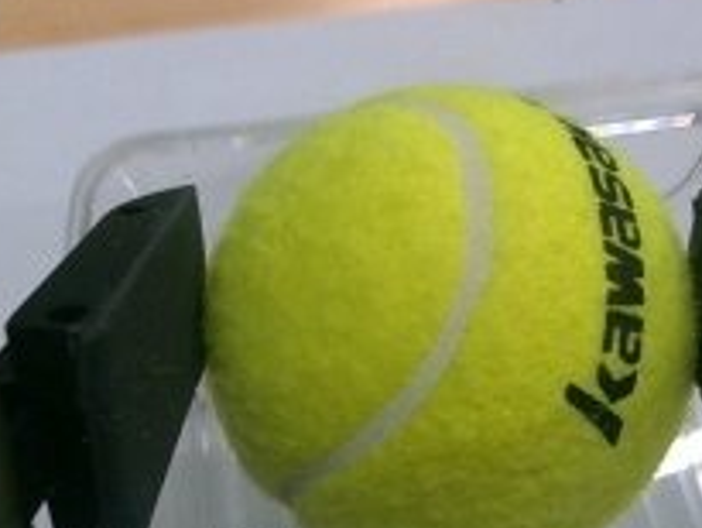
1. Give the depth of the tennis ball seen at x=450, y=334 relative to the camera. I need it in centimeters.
6.7
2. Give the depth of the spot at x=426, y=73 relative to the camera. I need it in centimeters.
24.1
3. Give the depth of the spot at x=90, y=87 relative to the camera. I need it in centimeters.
24.0
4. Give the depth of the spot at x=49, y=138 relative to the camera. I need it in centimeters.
22.9
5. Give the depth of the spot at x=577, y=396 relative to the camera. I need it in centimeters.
6.8
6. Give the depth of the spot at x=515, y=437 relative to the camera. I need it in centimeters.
6.8
